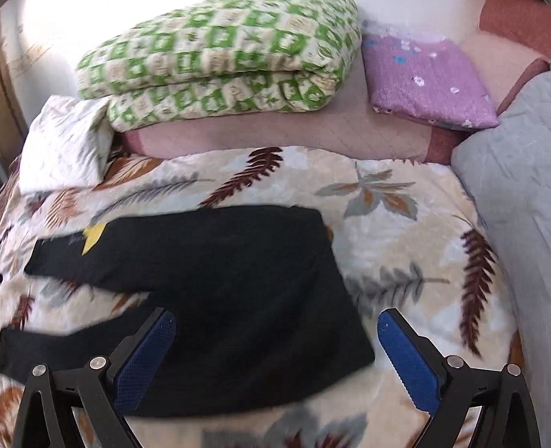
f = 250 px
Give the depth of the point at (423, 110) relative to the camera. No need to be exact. ~13 inches
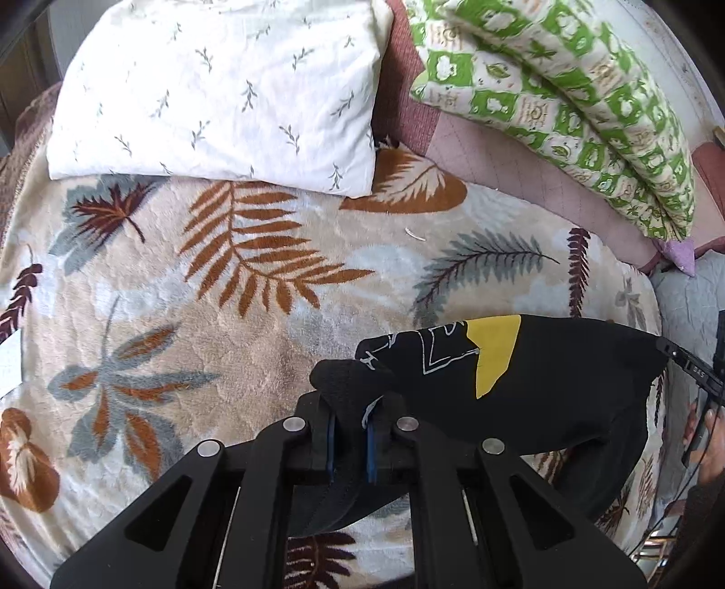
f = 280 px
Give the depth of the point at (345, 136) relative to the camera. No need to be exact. ~8 inches
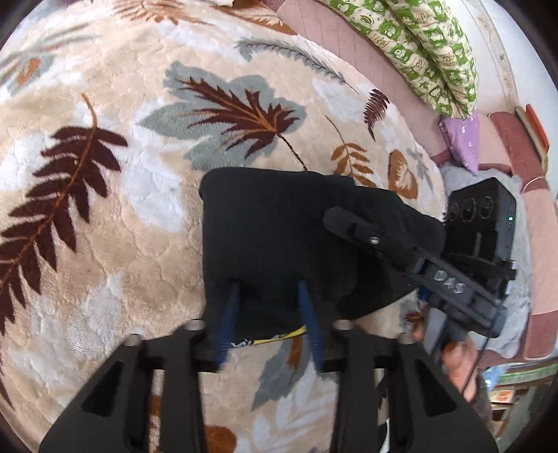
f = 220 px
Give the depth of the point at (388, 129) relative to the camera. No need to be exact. ~14 inches
